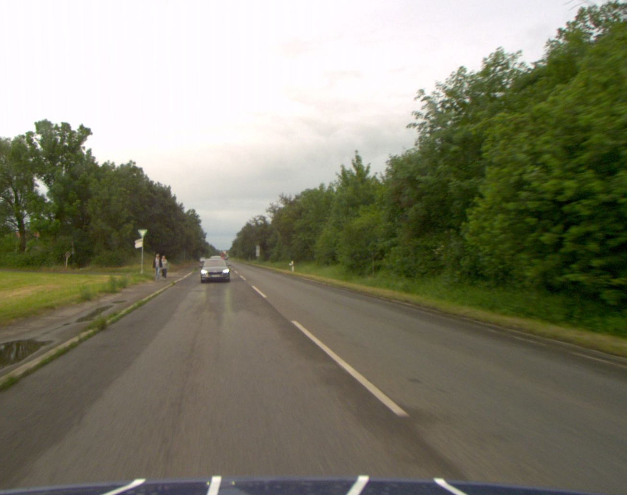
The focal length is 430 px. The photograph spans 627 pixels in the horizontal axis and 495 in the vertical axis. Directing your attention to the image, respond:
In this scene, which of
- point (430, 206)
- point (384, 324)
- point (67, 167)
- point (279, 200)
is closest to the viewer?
point (384, 324)

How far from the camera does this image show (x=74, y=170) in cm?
4182

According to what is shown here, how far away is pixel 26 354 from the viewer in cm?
672

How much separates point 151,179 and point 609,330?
51.0 m

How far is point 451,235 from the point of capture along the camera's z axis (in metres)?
20.9

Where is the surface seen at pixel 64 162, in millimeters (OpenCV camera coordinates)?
(-28141, -9704, 44218)

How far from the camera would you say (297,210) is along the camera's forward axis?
53152 millimetres

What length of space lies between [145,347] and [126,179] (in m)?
42.7

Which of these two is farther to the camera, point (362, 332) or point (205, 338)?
point (362, 332)

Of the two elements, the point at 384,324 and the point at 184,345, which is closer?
the point at 184,345

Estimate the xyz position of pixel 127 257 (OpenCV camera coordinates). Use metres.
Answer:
(-18.75, 0.94, 40.38)

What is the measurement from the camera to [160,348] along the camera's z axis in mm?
7539

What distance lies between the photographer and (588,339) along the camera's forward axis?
10684mm

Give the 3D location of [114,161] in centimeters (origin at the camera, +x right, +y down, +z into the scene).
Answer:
(-2795, -1197, 5614)

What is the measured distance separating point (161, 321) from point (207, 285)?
12.9m

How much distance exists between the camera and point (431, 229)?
23.3m

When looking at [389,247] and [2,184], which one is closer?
[389,247]

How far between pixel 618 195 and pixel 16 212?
5221 cm

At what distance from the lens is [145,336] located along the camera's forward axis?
8603 mm

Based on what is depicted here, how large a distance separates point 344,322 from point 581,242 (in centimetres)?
506

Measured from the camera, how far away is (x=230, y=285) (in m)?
23.3

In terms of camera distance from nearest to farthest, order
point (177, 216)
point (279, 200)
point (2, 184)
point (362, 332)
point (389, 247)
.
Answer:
point (362, 332) < point (389, 247) < point (2, 184) < point (177, 216) < point (279, 200)

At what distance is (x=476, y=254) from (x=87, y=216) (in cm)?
4077
